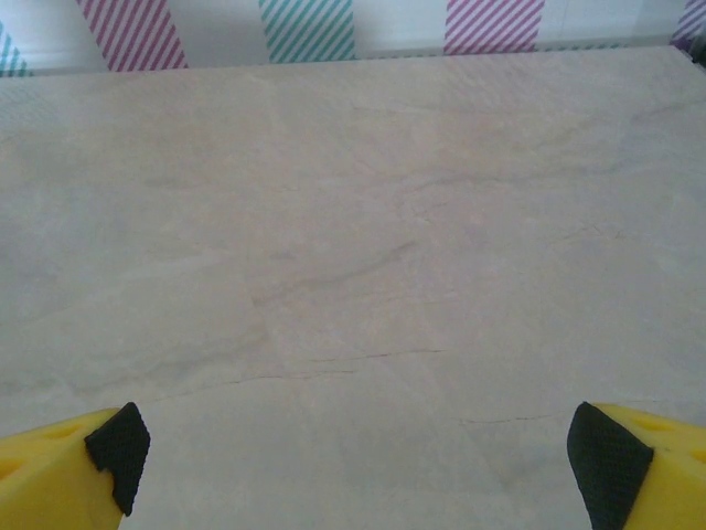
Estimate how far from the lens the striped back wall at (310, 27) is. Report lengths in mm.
The striped back wall at (310, 27) sits 415mm from the camera.
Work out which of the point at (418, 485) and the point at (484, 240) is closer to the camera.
Checking the point at (418, 485) against the point at (484, 240), the one with less depth is the point at (418, 485).
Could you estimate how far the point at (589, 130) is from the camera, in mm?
The depth of the point at (589, 130) is 306mm.
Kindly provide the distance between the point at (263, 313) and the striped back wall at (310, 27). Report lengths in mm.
A straight line from the point at (263, 313) to the striped back wall at (310, 27) would be 320mm long.
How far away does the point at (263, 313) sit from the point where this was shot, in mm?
The point at (263, 313) has a depth from the camera of 219mm.
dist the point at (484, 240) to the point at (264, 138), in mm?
The point at (264, 138) lies at a distance from the point at (484, 240) of about 185mm.
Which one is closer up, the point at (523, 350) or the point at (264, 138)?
Measured from the camera, the closer of the point at (523, 350) and the point at (264, 138) is the point at (523, 350).
